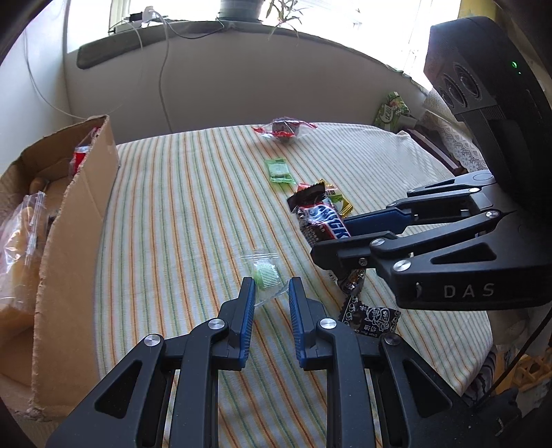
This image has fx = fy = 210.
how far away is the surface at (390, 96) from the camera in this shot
719 mm
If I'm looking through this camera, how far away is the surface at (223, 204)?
178 mm
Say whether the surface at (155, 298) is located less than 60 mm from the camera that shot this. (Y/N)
N
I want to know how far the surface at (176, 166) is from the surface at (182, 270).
120 mm
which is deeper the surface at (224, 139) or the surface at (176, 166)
the surface at (224, 139)
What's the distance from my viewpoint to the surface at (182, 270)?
134 mm
